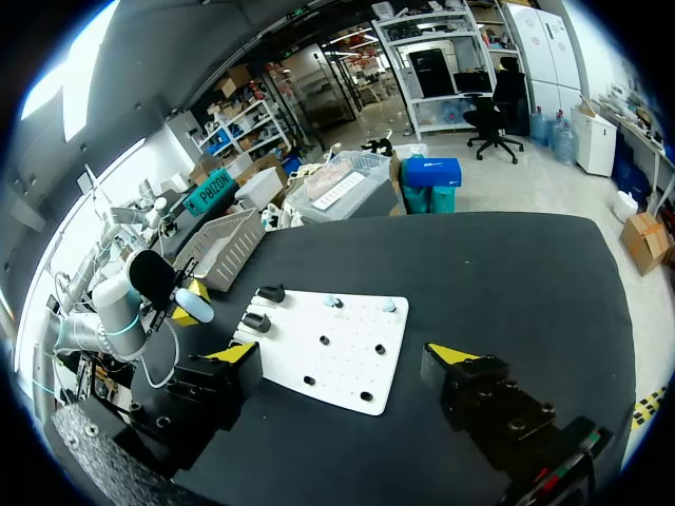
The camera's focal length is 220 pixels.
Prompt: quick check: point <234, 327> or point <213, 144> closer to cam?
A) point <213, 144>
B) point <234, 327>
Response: B

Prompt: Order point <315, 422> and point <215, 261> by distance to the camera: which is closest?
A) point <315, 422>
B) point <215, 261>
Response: A

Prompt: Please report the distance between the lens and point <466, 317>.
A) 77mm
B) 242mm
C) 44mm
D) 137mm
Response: B

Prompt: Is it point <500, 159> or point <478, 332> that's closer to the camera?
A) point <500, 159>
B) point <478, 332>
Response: B

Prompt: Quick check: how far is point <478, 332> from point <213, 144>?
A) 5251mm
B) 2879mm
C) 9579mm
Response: A

